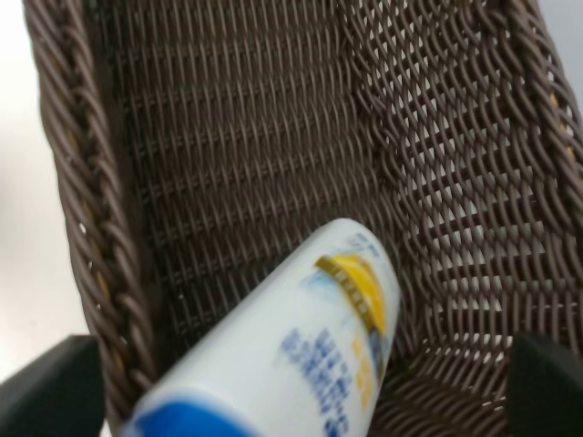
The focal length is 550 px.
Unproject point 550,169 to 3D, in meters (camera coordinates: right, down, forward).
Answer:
(0.110, -0.022, 0.236)

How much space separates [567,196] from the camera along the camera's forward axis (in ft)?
0.762

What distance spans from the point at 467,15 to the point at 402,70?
53 millimetres

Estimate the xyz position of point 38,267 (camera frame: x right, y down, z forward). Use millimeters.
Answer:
(-113, 20, 247)

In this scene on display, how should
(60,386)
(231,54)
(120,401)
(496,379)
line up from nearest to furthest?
(60,386), (120,401), (496,379), (231,54)

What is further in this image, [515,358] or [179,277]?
[179,277]

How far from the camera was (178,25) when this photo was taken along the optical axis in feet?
0.936

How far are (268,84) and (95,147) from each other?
160mm

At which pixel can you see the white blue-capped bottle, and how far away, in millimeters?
[305, 329], 176 millimeters

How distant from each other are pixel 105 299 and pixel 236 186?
0.476 ft

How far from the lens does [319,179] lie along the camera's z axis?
0.311 metres

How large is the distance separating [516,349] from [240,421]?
67 millimetres

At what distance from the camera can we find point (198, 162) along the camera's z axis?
281 mm

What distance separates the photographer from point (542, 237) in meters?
0.248

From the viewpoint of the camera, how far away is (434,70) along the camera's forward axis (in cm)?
28.0

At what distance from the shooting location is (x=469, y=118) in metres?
0.269

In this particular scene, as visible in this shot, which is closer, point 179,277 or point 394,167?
point 179,277

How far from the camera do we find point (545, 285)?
0.824ft
